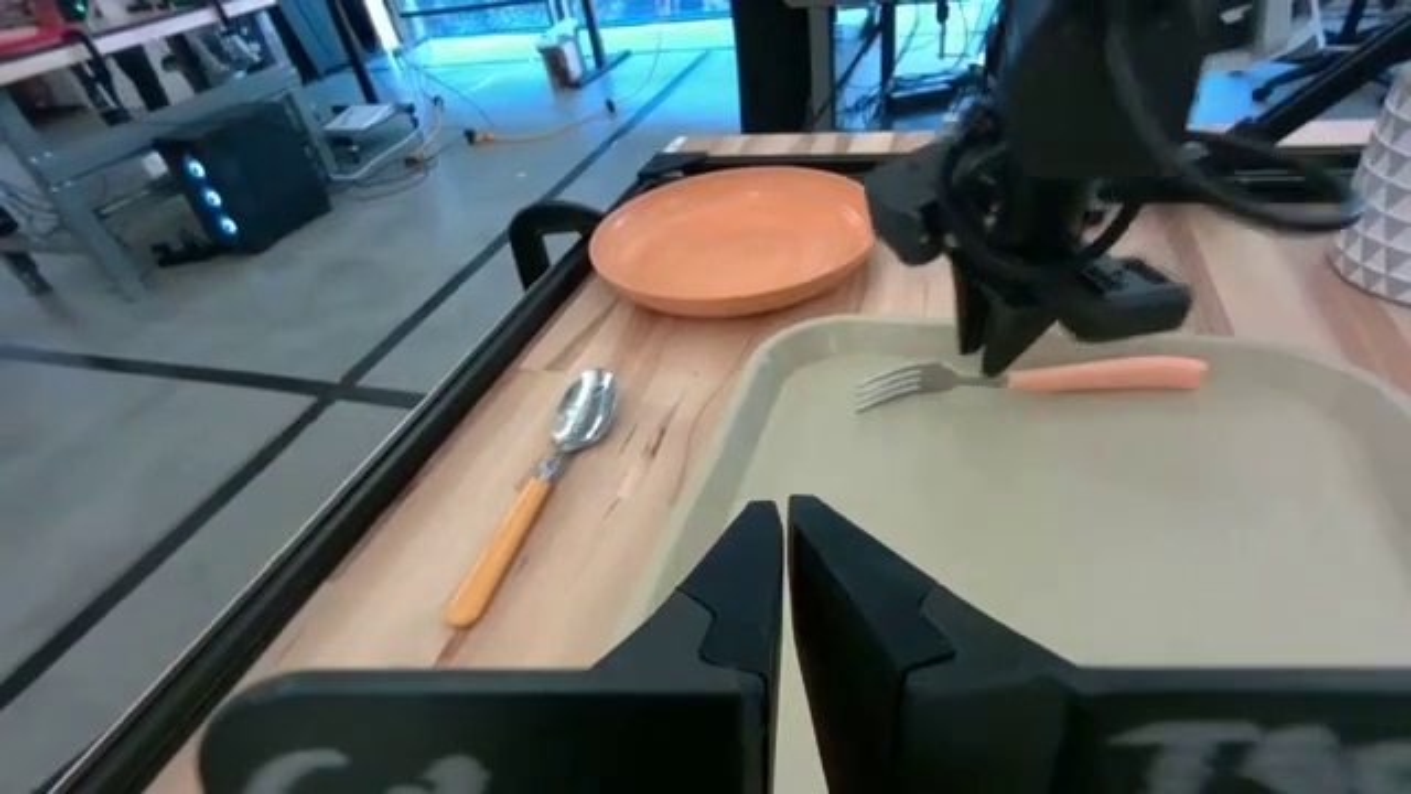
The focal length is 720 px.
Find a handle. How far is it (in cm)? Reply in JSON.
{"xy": [472, 596], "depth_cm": 36.9}
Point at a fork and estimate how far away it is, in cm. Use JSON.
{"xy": [1134, 373], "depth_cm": 42.7}
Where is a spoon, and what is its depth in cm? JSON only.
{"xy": [589, 398], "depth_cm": 47.0}
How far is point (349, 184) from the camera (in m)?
3.584
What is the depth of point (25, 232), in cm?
302.4
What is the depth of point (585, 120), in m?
3.934
